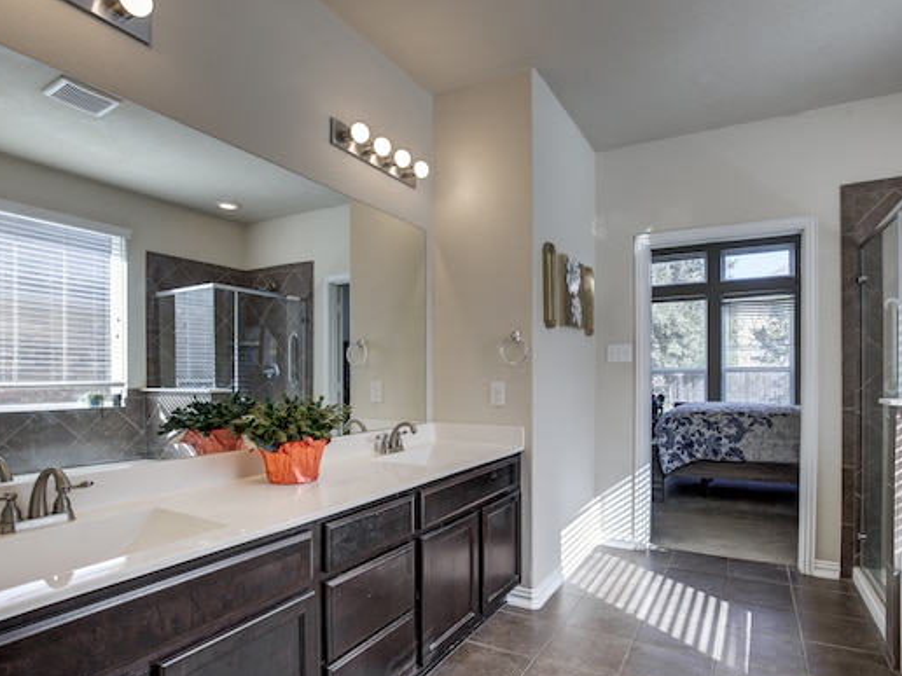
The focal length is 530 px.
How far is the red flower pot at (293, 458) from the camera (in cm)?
179.8
